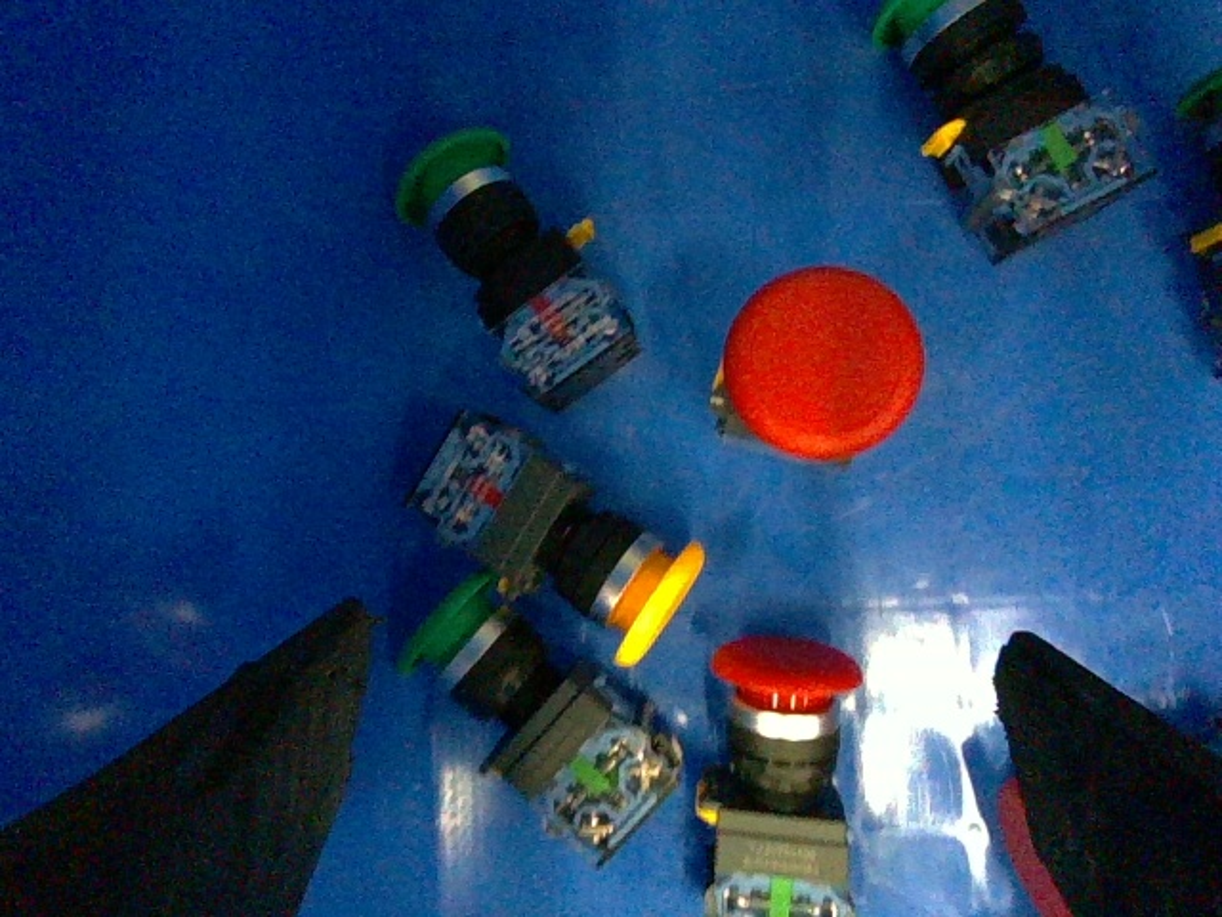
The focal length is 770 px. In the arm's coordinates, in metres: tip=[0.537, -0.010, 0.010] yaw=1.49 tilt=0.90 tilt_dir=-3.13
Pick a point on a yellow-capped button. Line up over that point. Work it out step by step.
Yellow-capped button: at (659, 602)
Where the gripper would land: (684, 700)
Offset right in the image ≈ -0.005 m
Offset up in the image ≈ 0.020 m
Image right, in the arm's axes = (cos(yaw), sin(yaw)) = (cos(1.49), sin(1.49)) = (0.081, 0.997)
Image up, in the arm's axes = (-sin(yaw), cos(yaw)) = (-0.997, 0.081)
Move = offset right × image right + offset up × image up = -0.005 × (0.081, 0.997) + 0.020 × (-0.997, 0.081) = (-0.020, -0.003) m
Goal = tip + move = (0.537, -0.010) + (-0.020, -0.003) = (0.517, -0.013) m
Length of the move = √((-0.020)² + (-0.003)²) = 0.02022 m
Already lined up (within 0.02 m)? 0.02022 ≥ 0.02, so no
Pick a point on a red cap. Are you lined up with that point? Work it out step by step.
Red cap: at (821, 365)
Where the gripper would land: (684, 700)
Offset right in the image ≈ 0.028 m
Offset up in the image ≈ 0.051 m
Image right, in the arm's axes = (cos(yaw), sin(yaw)) = (cos(1.49), sin(1.49)) = (0.081, 0.997)
Image up, in the arm's axes = (-sin(yaw), cos(yaw)) = (-0.997, 0.081)
Move = offset right × image right + offset up × image up = 0.028 × (0.081, 0.997) + 0.051 × (-0.997, 0.081) = (-0.049, 0.032) m
Goal = tip + move = (0.537, -0.010) + (-0.049, 0.032) = (0.488, 0.022) m
Length of the move = √((-0.049)² + 0.032²) = 0.059 m
Lined up (within 0.02 m)? 0.059 ≥ 0.02, so no
